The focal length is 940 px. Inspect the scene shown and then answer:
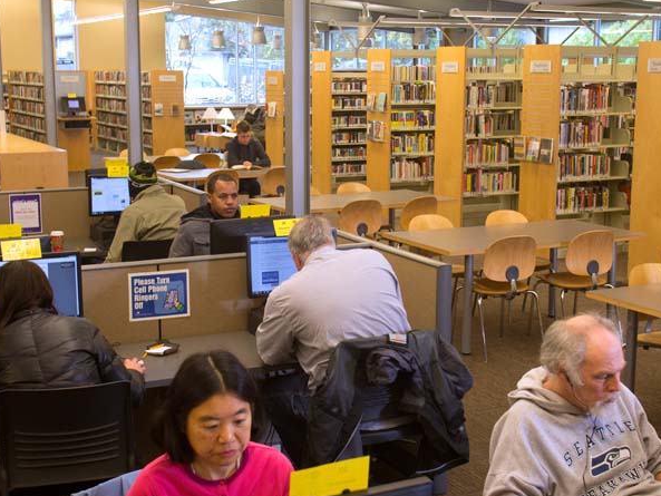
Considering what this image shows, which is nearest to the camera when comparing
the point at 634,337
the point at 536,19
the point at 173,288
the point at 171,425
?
the point at 171,425

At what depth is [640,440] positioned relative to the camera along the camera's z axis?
2.51m

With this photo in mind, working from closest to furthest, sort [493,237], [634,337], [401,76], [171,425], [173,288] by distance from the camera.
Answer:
[171,425], [173,288], [634,337], [493,237], [401,76]

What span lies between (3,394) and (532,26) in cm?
1809

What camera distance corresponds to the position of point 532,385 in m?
2.46

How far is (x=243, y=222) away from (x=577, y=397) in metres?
2.87

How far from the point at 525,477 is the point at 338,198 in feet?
23.0

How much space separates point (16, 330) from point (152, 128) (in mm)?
14450

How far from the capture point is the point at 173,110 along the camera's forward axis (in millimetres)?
17213

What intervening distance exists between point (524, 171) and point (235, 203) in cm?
539

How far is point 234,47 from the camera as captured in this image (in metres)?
23.7

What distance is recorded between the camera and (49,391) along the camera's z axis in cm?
319

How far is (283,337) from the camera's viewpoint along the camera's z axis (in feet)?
12.7

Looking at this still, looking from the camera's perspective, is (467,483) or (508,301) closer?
(467,483)

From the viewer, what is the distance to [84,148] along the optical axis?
1869 cm

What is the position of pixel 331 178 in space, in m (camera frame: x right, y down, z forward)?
(0.01, -0.97, 13.16)

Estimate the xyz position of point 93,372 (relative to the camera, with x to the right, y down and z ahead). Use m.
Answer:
(-0.87, 0.46, 3.41)

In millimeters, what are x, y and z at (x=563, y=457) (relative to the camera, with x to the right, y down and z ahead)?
(584, 526, 2355)

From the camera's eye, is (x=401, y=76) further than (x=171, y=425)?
Yes

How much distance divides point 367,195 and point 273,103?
533 centimetres

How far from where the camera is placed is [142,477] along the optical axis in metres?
2.12

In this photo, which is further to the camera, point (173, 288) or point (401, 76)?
point (401, 76)

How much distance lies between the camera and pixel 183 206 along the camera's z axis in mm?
6437
